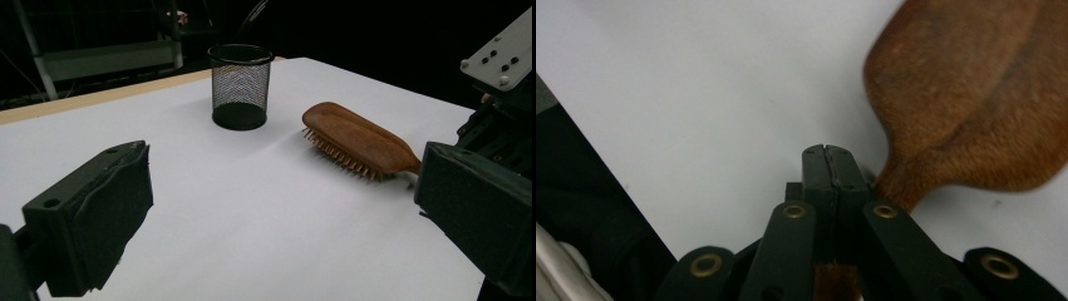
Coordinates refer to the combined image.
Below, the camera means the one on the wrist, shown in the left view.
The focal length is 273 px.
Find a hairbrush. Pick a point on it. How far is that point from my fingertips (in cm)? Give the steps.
Where the fingertips would meet: at (290, 155), depth ~ 11.2 cm
Hairbrush: at (350, 136), depth ~ 31.8 cm
Forward = object depth - fingertip depth = 31.8 - 11.2 = 20.6 cm
Right of the fingertips ~ 8.9 cm
Down from the fingertips ~ -1.7 cm
Distance = sqrt(forward**2 + right**2 + down**2) = sqrt(20.6**2 + 8.9**2 + (-1.7)**2) = 22.5 cm
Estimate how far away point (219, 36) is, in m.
2.249
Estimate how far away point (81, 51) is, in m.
1.486
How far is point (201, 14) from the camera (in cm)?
231.5
